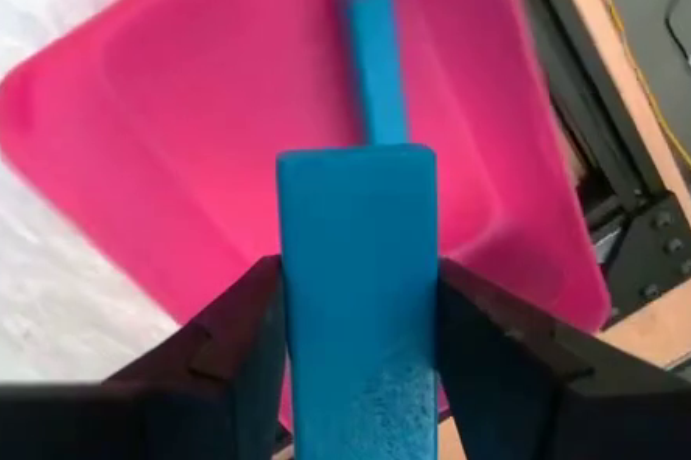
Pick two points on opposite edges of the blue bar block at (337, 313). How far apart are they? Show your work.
True size ≈ 2.7 cm
Opposite edges: (286, 316), (432, 310)
Apparent size = √((432 − 286)² + (316 − 310)²) = 146 px
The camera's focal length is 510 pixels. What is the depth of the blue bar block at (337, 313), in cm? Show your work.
Distance = focal length × true size / apparent size = 510 × 2.7 / 146 = 9.4 cm
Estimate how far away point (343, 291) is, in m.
0.093
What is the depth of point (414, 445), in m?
0.097
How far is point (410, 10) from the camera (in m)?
0.180
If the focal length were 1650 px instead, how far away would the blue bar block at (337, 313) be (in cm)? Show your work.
Distance = focal length × true size / apparent size = 1650 × 2.7 / 146 = 30.5 cm
